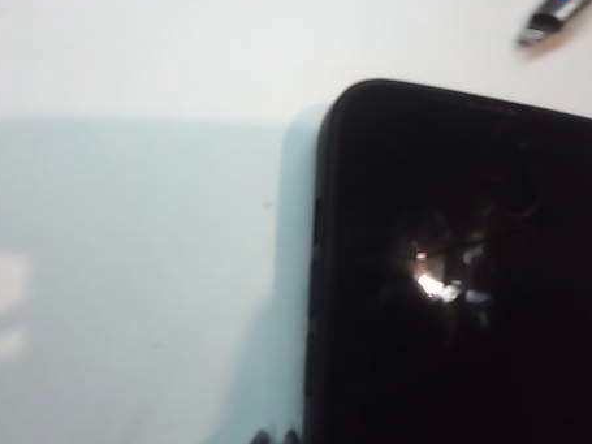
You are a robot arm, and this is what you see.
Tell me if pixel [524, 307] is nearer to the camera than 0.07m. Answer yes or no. No.
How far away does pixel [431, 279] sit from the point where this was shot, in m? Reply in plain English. It's 0.116m away.
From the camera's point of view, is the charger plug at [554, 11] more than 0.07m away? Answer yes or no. Yes.
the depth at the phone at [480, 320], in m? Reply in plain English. It's 0.116m away.
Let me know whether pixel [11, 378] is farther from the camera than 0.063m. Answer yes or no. Yes.
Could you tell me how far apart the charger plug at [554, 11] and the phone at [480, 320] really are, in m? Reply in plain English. 0.086m or so.
